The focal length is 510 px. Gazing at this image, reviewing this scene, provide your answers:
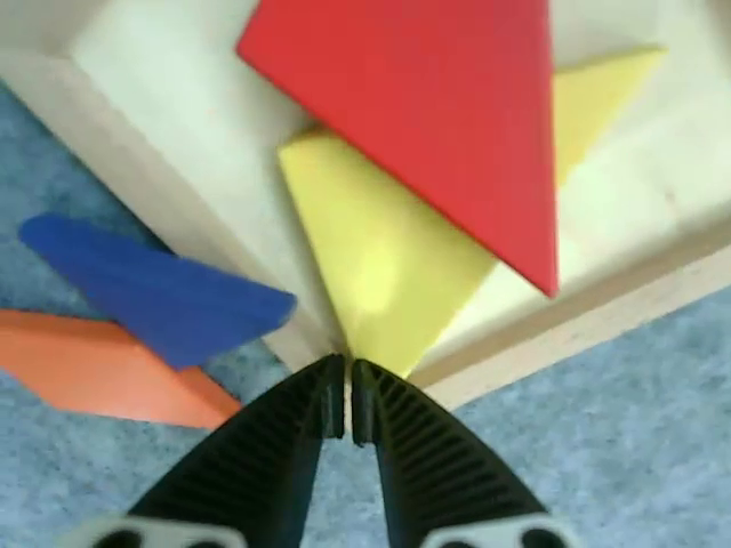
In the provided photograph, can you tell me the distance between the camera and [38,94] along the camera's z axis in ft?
0.31

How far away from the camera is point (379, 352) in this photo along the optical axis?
11.6cm

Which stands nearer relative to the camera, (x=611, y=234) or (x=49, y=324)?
(x=611, y=234)

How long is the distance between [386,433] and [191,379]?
0.195 feet

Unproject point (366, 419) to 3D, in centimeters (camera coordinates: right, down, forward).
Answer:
(-0.3, 3.0, 10.7)

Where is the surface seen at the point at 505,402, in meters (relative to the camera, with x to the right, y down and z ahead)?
(0.032, 0.033, 0.132)

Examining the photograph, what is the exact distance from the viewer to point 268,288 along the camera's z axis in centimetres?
10.4

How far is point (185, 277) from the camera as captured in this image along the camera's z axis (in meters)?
0.10

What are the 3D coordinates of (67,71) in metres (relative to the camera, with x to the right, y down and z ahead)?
(-0.056, -0.037, 0.094)

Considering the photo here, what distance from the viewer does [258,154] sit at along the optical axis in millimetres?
103

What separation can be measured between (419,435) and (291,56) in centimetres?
6.9

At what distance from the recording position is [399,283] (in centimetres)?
10.7

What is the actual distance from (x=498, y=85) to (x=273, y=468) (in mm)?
73

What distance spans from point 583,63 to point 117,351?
0.382 ft

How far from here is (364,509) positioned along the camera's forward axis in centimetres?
15.8

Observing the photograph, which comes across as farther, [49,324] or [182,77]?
[49,324]

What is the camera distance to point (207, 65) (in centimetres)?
9.5

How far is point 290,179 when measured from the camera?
9.7 cm

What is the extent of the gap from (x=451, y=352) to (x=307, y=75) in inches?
2.65

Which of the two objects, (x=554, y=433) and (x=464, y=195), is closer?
(x=464, y=195)

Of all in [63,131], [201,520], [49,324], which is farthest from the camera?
[49,324]

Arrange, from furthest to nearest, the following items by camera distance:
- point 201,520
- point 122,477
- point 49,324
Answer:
point 122,477 > point 49,324 > point 201,520

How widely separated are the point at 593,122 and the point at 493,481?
0.205ft
